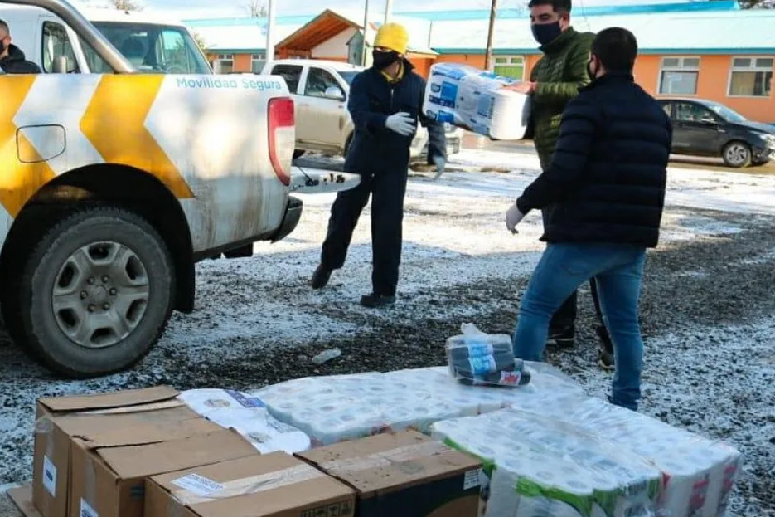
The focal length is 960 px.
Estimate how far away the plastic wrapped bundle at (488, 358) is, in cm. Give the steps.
Edge pixels: (447, 362), (523, 362)
Real size ≈ 29.5 cm
Size in pixels = 523 − 447 = 76 px
Depth = focal length × real size / size in pixels = 960 × 29.5 / 76 = 372.6 cm
